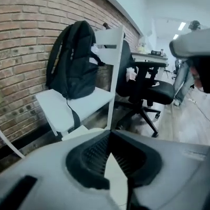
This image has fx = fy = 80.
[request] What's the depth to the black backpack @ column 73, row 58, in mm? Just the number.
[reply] 433
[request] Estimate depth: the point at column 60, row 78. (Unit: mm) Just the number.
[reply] 395
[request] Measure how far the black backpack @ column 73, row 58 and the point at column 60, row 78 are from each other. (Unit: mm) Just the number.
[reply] 154
